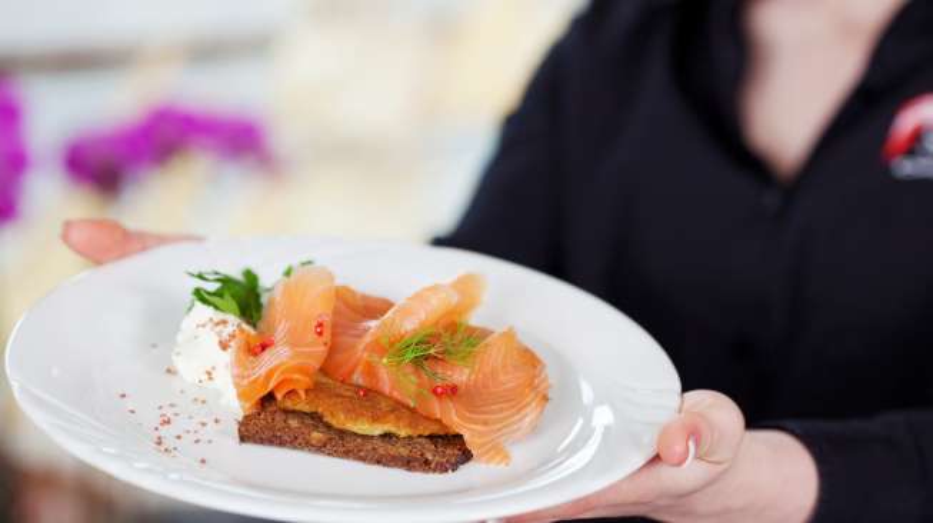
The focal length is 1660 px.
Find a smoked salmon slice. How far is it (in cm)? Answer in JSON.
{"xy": [463, 383], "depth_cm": 69.9}
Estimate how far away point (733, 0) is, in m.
0.94
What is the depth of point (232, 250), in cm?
77.3
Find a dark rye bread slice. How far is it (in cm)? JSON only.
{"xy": [353, 443], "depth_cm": 67.7}
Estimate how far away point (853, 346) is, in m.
0.88
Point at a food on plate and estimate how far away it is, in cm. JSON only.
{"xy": [362, 367], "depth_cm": 70.4}
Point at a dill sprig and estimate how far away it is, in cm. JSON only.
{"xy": [433, 347], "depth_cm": 70.2}
